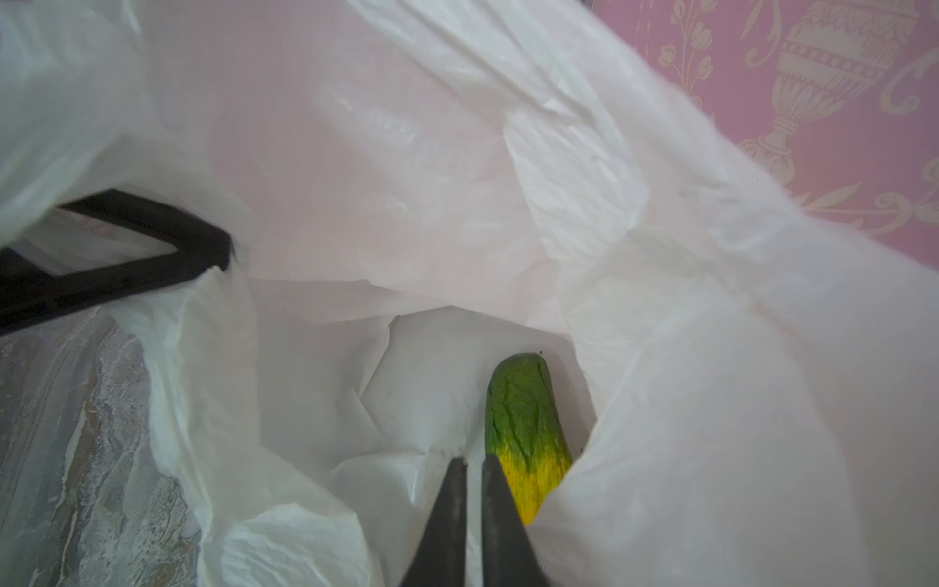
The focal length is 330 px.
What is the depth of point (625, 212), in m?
0.072
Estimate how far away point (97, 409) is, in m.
0.249
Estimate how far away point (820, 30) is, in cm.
28.2
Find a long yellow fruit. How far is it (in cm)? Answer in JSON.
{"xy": [526, 443], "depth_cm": 17.8}
